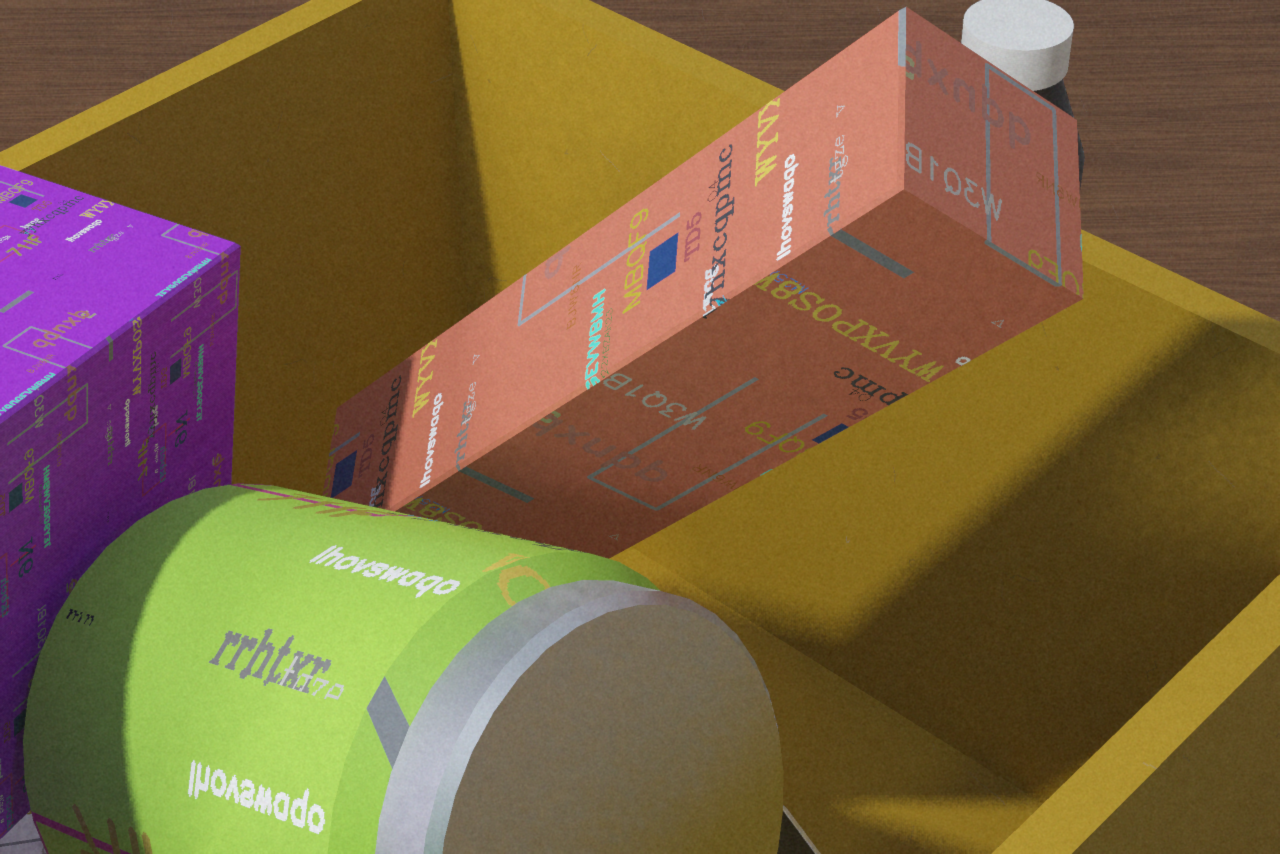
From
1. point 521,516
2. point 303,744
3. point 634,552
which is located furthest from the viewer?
point 634,552

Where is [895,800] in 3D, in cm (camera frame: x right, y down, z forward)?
(6.6, 9.7, 60.9)

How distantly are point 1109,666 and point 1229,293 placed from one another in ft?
5.559

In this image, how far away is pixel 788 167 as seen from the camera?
0.406 m

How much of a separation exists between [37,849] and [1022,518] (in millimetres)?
237

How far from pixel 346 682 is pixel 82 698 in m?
0.067

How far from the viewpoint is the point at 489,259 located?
663 millimetres

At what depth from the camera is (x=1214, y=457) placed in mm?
508

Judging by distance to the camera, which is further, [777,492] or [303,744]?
[777,492]

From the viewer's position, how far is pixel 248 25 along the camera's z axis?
2.573 metres

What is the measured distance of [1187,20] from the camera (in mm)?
2577

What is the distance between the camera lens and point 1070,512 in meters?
0.548

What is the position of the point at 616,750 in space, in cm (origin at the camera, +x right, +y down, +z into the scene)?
(-0.4, 5.2, 37.8)

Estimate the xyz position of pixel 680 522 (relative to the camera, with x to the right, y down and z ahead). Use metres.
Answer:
(0.011, 0.027, 0.660)

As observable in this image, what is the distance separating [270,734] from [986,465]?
0.235m

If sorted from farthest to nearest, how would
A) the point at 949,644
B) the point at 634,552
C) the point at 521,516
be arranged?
the point at 634,552, the point at 949,644, the point at 521,516

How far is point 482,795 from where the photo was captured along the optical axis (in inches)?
14.09

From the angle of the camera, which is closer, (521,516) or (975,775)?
(521,516)

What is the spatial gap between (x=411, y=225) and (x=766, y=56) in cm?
191.4

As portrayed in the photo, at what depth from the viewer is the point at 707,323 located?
1.353ft

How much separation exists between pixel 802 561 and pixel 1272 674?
8.62 inches

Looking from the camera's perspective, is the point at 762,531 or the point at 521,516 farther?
the point at 762,531

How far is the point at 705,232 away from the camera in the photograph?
16.53 inches
